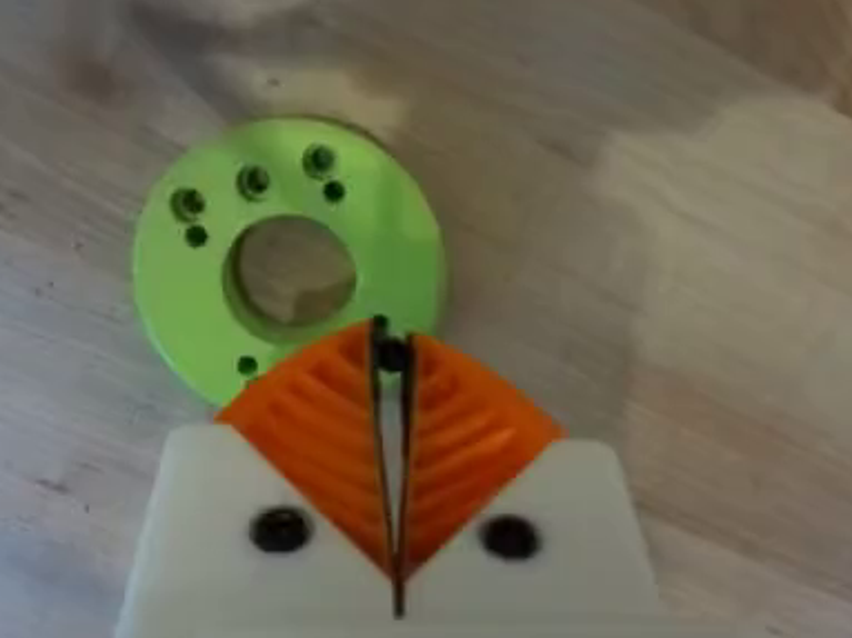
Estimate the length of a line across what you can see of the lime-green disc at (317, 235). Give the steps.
Actual span ≈ 8.5 cm
Edge pixels: (136, 298), (424, 199)
Apparent span = √((424 − 136)² + (298 − 199)²) = 305 px
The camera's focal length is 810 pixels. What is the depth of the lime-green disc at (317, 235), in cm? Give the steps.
Distance = focal length × actual span / apparent span = 810 × 8.5 / 305 = 22.6 cm
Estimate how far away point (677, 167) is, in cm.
24.2
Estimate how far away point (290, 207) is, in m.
0.22
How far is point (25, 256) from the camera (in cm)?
24.3
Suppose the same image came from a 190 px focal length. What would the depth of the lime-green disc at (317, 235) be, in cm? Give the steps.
Distance = focal length × actual span / apparent span = 190 × 8.5 / 305 = 5.3 cm
